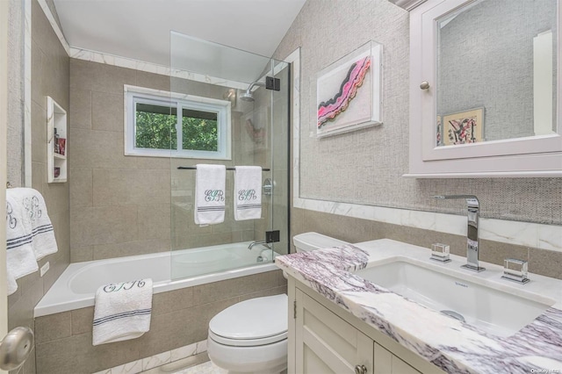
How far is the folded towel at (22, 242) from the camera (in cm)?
88.6
